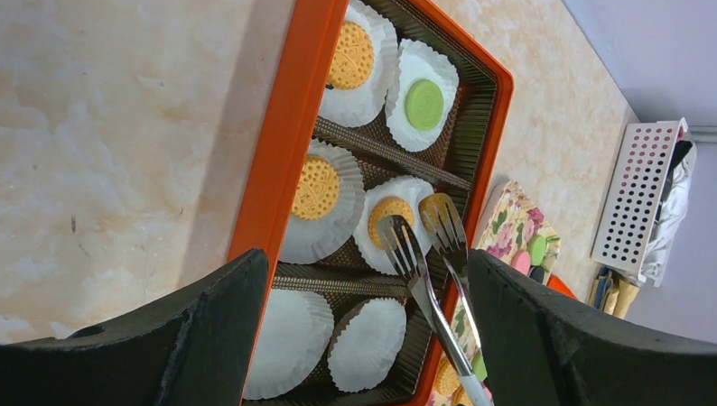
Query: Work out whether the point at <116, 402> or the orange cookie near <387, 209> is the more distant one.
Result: The orange cookie near <387, 209>.
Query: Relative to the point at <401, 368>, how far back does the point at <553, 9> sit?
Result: 11.4 centimeters.
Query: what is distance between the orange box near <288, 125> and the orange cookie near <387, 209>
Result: 12.9 centimeters.
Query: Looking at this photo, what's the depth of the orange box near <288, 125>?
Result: 24.3 centimeters.
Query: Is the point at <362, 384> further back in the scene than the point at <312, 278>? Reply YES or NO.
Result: YES.
